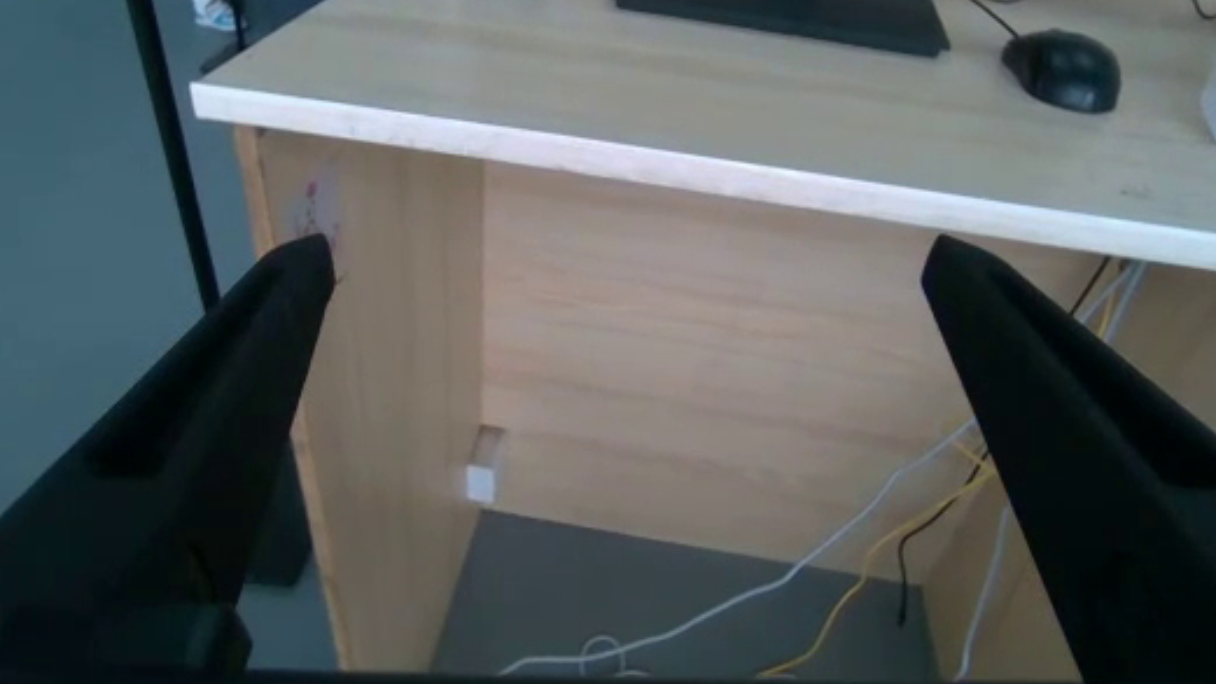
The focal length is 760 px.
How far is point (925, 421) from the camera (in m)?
1.072
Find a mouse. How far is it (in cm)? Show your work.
Pixel: (1063, 64)
Opposite edges: (1004, 48), (1119, 87)
Apparent size = sqrt((1119 - 1004)^2 + (87 - 48)^2) = 121 px
Real size: about 7.8 cm
Distance = focal length * real size / apparent size = 760 * 7.8 / 121 = 49.0 cm
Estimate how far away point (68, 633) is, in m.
0.062
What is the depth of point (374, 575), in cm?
77.7
